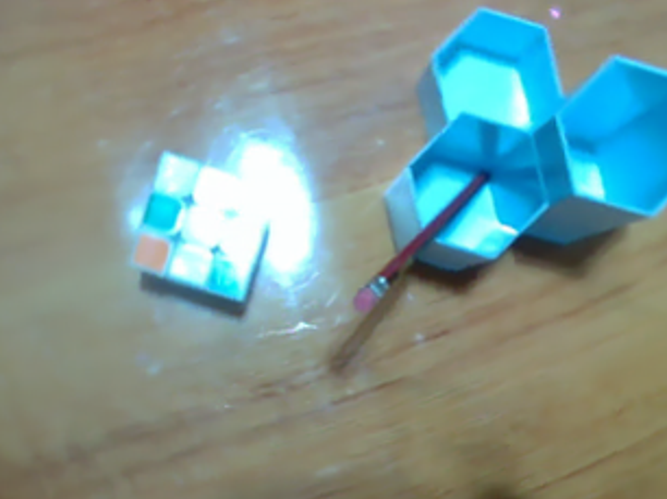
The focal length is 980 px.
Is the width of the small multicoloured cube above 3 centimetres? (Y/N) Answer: Y
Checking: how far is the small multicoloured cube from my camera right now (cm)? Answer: about 44.7 centimetres
